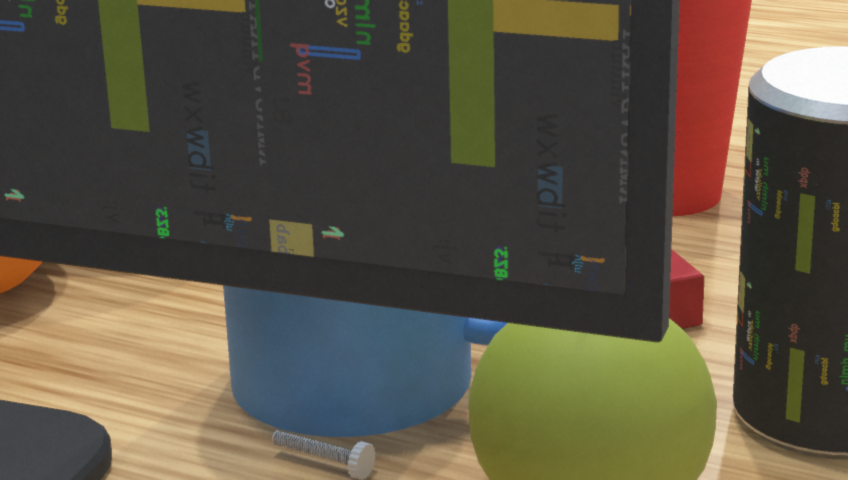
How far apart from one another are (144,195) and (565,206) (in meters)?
0.110

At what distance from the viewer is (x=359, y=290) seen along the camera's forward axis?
42.8cm

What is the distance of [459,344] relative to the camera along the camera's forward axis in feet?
1.975

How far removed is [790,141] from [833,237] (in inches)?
1.28

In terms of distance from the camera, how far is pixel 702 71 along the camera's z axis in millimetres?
724

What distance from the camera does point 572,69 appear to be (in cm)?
38.6

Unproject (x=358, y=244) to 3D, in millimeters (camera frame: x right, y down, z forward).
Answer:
(-16, 1, 422)

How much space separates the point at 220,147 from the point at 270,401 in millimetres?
185

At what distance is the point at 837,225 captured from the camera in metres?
0.530

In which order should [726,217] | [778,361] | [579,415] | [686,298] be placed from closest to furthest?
[579,415] < [778,361] < [686,298] < [726,217]

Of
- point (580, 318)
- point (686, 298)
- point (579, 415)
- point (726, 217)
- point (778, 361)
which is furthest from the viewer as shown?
point (726, 217)

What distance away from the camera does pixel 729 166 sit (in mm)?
809

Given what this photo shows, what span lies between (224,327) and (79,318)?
0.059 metres

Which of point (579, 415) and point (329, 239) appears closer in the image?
point (329, 239)

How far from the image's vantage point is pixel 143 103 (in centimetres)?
42.7

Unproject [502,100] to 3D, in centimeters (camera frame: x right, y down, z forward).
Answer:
(1.8, -3.2, 39.4)

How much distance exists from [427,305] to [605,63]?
78 mm

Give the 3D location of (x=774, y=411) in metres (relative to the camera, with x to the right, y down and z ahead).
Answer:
(0.114, 0.056, 0.566)

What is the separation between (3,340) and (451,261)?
0.985 feet

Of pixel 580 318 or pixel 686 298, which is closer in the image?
pixel 580 318

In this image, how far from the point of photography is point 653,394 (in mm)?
496

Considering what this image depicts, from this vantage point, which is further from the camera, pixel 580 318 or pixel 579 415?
pixel 579 415

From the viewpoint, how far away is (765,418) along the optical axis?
0.570m
